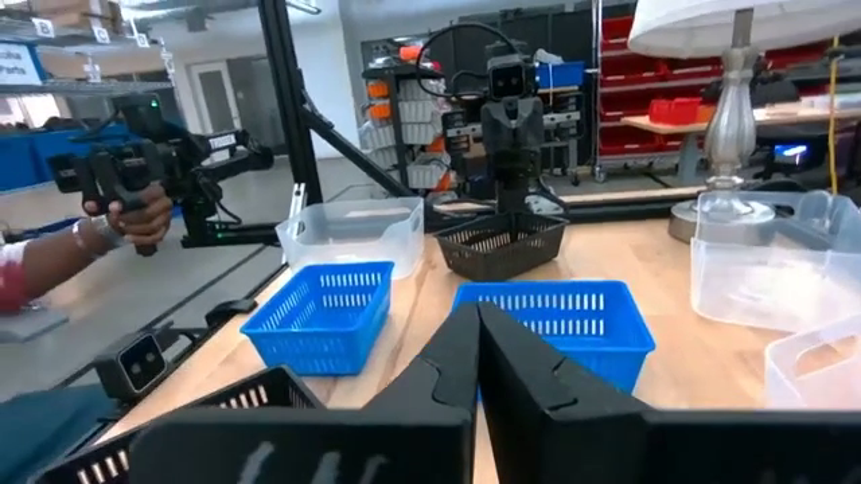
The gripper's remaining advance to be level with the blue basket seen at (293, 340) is 22.3 centimeters.
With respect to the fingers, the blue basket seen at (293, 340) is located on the left.
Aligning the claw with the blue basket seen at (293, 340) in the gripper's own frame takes 12.9 centimeters to the left and 15.2 centimeters down.
